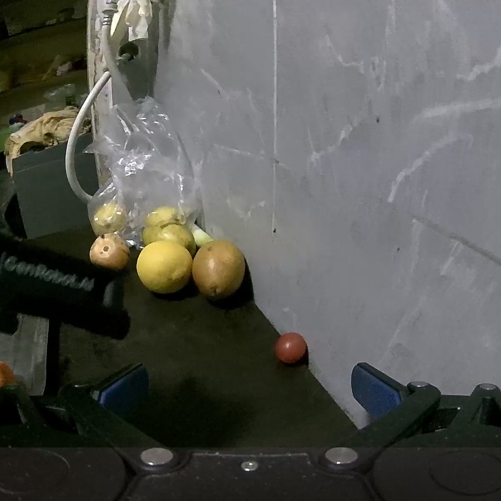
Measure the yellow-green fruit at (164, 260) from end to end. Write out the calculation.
Real size ≈ 5.4 cm
Endpoints: (164, 240), (164, 293)
Size in pixels = 293 − 240 = 53 px
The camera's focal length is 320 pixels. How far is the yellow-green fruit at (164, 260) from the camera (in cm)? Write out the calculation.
Distance = focal length × real size / size in pixels = 320 × 5.4 / 53 = 32.6 cm
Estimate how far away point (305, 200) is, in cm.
19.8
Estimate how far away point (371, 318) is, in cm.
16.7
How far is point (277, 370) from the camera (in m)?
0.240
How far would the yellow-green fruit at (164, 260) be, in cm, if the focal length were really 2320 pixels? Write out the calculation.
Distance = focal length × real size / size in pixels = 2320 × 5.4 / 53 = 236.4 cm
